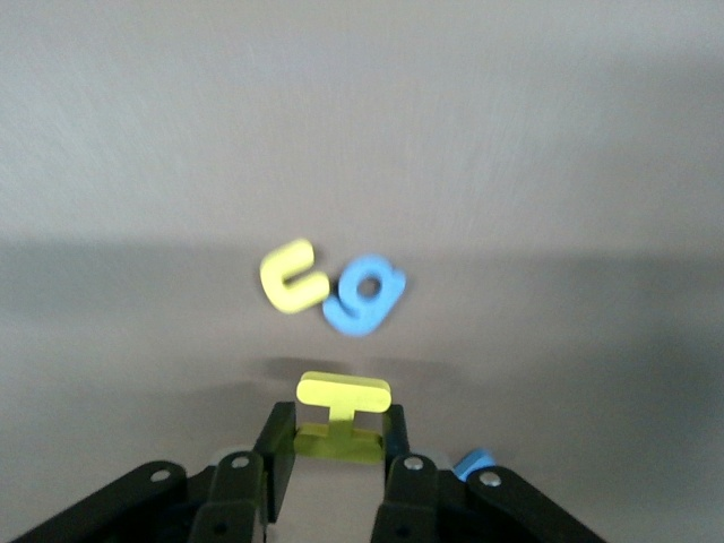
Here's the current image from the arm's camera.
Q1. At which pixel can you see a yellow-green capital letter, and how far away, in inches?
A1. 344,411, 5.7 inches

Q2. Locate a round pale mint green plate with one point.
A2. no round pale mint green plate visible

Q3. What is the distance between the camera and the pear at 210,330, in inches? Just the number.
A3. not in frame

